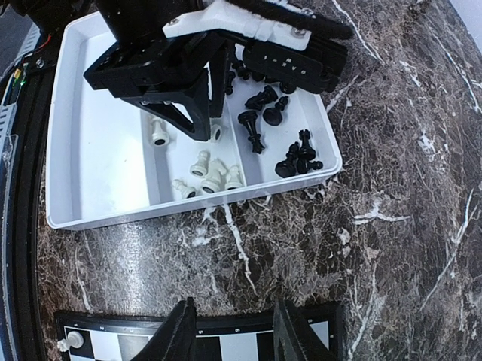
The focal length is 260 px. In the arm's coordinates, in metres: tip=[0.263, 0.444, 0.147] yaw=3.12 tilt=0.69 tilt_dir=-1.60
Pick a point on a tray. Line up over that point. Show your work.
Tray: pixel (109, 178)
Spot straight below the gripper: (234, 274)
Error right in the picture ≈ -0.125 m
Error up in the picture ≈ 0.088 m
Picture right, in the arm's axes = (cos(yaw), sin(yaw)) = (cos(3.12), sin(3.12)) = (-1.000, 0.022)
Picture up, in the arm's axes = (-sin(yaw), cos(yaw)) = (-0.022, -1.000)
Move = error right × picture right + error up × picture up = -0.125 × (-1.000, 0.022) + 0.088 × (-0.022, -1.000) = (0.123, -0.091) m
Goal = tip + move = (0.263, 0.444) + (0.123, -0.091) = (0.386, 0.353) m
Length of the move = √(0.123² + (-0.091)²) = 0.153 m
Lined up to begin with (within 0.02 m)? 0.153 ≥ 0.02, so no
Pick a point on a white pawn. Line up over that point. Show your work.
White pawn: pixel (212, 184)
Spot straight below the gripper: (234, 274)
Error right in the picture ≈ -0.019 m
Error up in the picture ≈ 0.079 m
Picture right, in the arm's axes = (cos(yaw), sin(yaw)) = (cos(3.12), sin(3.12)) = (-1.000, 0.022)
Picture up, in the arm's axes = (-sin(yaw), cos(yaw)) = (-0.022, -1.000)
Move = error right × picture right + error up × picture up = -0.019 × (-1.000, 0.022) + 0.079 × (-0.022, -1.000) = (0.017, -0.079) m
Goal = tip + move = (0.263, 0.444) + (0.017, -0.079) = (0.280, 0.365) m
Length of the move = √(0.017² + (-0.079)²) = 0.081 m
Lined up to begin with (within 0.02 m)? 0.081 ≥ 0.02, so no
